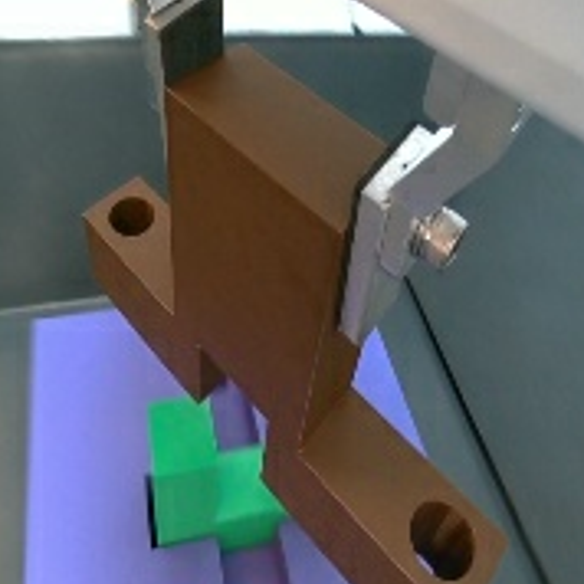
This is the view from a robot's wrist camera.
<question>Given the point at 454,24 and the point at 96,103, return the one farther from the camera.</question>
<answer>the point at 96,103</answer>
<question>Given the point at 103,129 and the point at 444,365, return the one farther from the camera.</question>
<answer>the point at 444,365</answer>
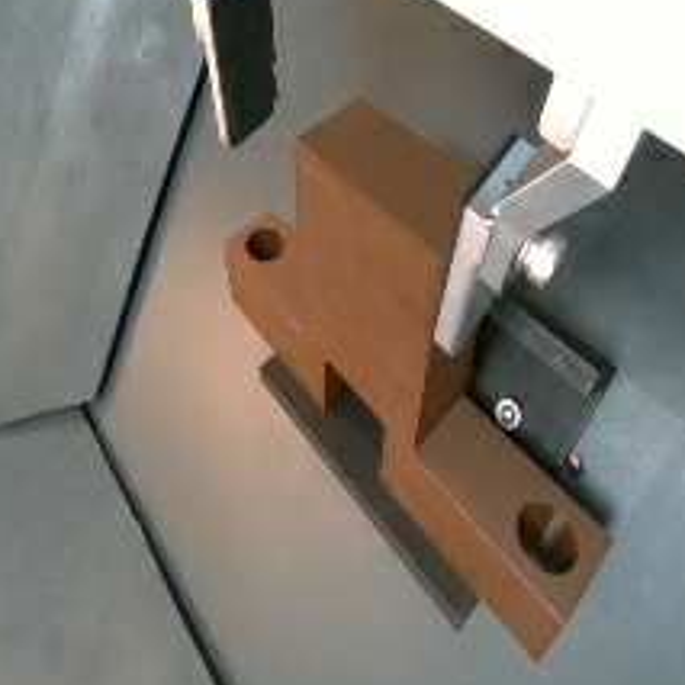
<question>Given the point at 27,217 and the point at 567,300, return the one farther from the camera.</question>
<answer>the point at 27,217</answer>
